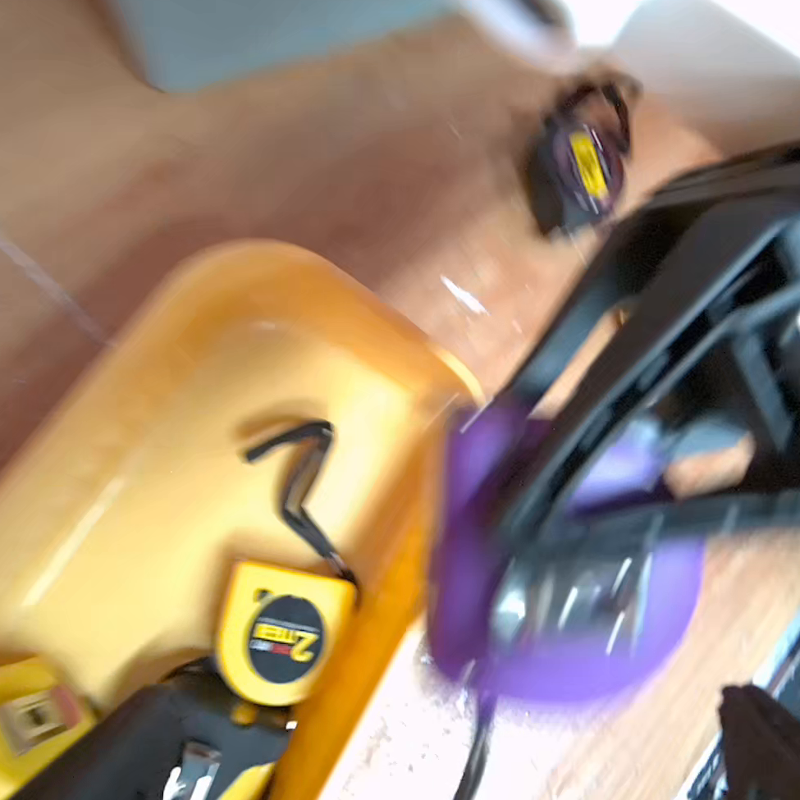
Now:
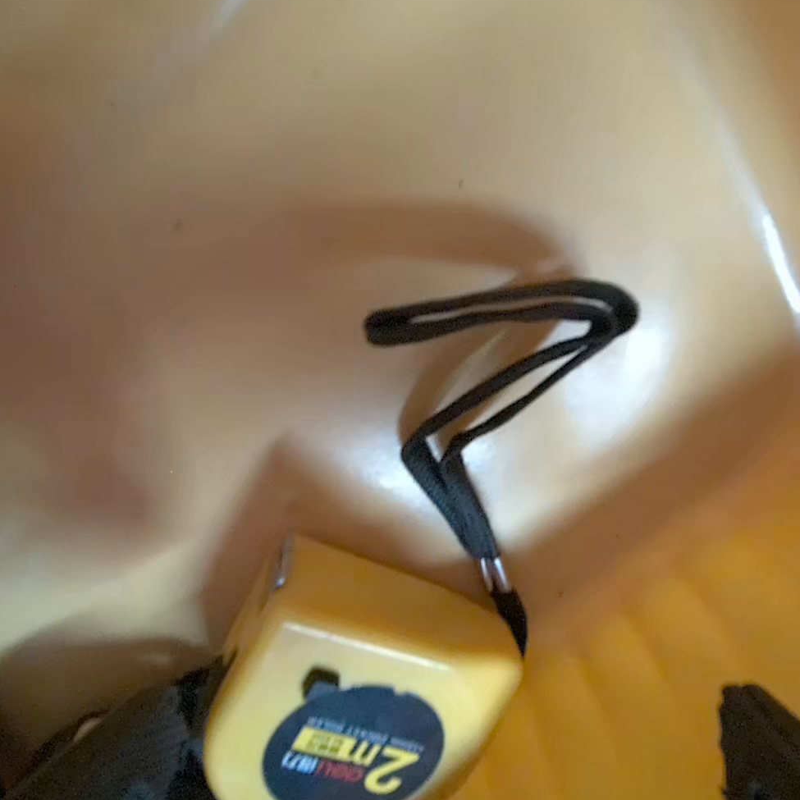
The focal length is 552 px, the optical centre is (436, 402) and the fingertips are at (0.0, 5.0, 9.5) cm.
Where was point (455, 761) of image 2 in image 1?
[330, 644]
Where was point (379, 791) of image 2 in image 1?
[300, 660]
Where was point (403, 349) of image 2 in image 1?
[263, 466]
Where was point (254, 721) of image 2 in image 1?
[237, 624]
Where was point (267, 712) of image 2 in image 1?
[242, 618]
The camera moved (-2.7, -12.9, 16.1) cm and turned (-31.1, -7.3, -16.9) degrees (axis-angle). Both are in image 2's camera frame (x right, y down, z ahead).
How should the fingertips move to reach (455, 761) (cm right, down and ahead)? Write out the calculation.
Same point in image 1: (330, 644)
Lens distortion: small
Corrected for the turn = (330, 644) rotated by (31.1, 7.3, 16.9) degrees = (389, 305)
Shift in y = 305 - 761 = -456 px
Pixels from centre = 305 - 402 = -97 px
Depth = (focal length * move down - pixels from centre * move ahead) / shift = (552 * (-12.9) - (-97) * 16.1) / (-456) = (-7120.8 - (-1561.7)) / (-456) = -5559.1 / (-456) = 12.2 cm
Right of the camera ~ 0.4 cm
Down from the camera ~ 7.4 cm
Offset = (right, down, depth) - fingertips = (0.4, 7.4, 12.2) - (0.0, 5.0, 9.5) = (0.4, 2.4, 2.7) cm
If I closed now, would that point be between the fingertips? no
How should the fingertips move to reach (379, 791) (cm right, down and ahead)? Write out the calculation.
Same point in image 1: (300, 660)
Lens distortion: small
Corrected for the turn = (300, 660) rotated by (31.1, 7.3, 16.9) degrees = (361, 310)
Shift in y = 310 - 791 = -481 px
Pixels from centre = 310 - 402 = -92 px
Depth = (focal length * move down - pixels from centre * move ahead) / shift = (552 * (-12.9) - (-92) * 16.1) / (-481) = (-7120.8 - (-1481.2)) / (-481) = -5639.6 / (-481) = 11.7 cm
Right of the camera ~ -1.2 cm
Down from the camera ~ 7.7 cm
Offset = (right, down, depth) - fingertips = (-1.2, 7.7, 11.7) - (0.0, 5.0, 9.5) = (-1.2, 2.7, 2.2) cm
If I closed now, would that point be between the fingertips? no
